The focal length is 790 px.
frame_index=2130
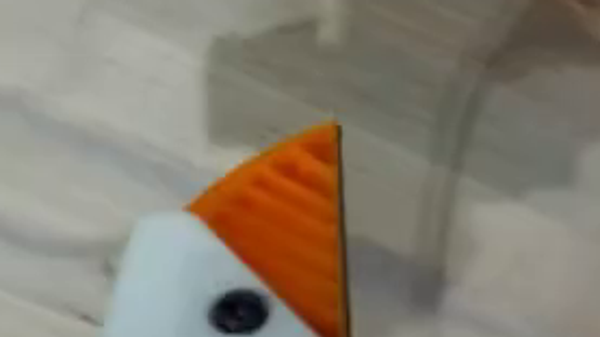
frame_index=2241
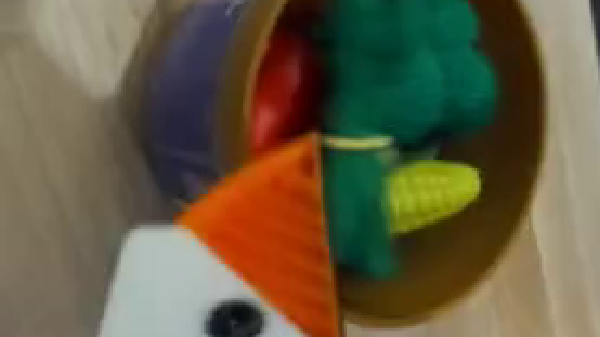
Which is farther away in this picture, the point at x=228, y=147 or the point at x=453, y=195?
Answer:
point at x=453, y=195
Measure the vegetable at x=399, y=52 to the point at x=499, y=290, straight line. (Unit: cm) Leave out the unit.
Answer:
23
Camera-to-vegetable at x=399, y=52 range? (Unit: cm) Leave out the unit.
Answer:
26
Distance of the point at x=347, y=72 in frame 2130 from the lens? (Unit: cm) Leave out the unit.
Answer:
34
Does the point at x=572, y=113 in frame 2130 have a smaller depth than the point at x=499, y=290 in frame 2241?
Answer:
Yes.
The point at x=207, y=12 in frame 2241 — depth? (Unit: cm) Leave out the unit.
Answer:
27
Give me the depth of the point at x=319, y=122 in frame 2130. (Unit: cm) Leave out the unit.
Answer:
35
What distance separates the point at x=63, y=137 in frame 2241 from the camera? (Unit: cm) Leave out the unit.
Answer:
30
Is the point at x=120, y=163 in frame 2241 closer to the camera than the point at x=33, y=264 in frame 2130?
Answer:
Yes.
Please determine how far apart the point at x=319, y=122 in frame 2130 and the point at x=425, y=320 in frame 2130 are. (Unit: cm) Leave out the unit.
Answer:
11
